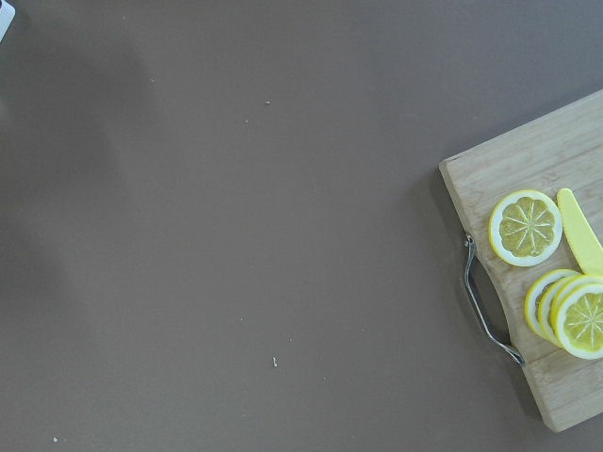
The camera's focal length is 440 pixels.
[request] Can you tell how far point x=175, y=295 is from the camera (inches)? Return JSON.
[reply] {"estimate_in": 13.6}
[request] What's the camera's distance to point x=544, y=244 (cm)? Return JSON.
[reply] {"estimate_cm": 33.5}
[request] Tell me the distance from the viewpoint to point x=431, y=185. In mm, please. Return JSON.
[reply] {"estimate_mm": 351}
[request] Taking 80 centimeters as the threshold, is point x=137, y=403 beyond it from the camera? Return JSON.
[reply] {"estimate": false}
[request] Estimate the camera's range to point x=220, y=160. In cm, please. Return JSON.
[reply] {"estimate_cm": 34.2}
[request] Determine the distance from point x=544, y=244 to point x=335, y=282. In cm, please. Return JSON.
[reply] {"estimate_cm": 16.2}
